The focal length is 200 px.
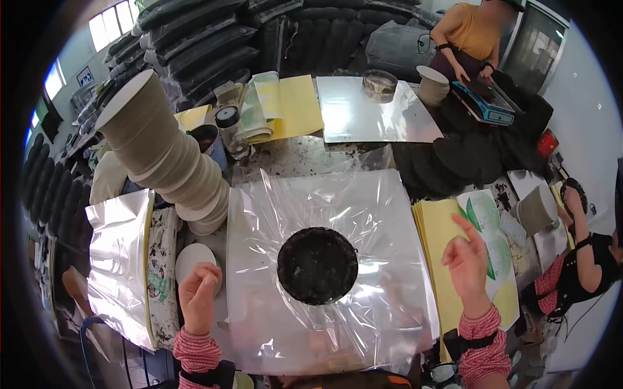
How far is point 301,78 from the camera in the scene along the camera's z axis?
0.876m

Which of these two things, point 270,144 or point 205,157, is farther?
point 270,144

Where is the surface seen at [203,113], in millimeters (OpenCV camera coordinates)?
(-509, -371, 651)

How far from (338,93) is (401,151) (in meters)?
0.427

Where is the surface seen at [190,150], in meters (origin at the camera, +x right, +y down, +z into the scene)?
(-0.287, -0.111, 0.343)

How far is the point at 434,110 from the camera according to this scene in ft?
2.537

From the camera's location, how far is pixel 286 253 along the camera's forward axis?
429mm

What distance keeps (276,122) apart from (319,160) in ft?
0.756

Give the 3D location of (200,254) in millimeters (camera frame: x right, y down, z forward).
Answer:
(-340, 140, 450)

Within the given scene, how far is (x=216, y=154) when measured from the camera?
0.540 m

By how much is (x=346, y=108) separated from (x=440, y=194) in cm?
50.1

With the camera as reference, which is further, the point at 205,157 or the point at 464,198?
the point at 464,198

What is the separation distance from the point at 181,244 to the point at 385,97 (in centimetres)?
103.0

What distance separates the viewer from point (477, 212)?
1.714ft

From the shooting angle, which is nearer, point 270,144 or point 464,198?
point 464,198

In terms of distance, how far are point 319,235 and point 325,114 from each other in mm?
503

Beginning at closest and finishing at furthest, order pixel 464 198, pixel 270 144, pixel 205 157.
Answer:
pixel 205 157 → pixel 464 198 → pixel 270 144

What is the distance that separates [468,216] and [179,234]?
92.5 cm

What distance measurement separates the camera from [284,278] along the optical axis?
1.290ft

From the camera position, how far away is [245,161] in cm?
64.4

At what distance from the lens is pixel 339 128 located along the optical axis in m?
0.685

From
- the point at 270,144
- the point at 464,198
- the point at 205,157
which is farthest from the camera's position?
the point at 270,144

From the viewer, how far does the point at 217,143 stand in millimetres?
534
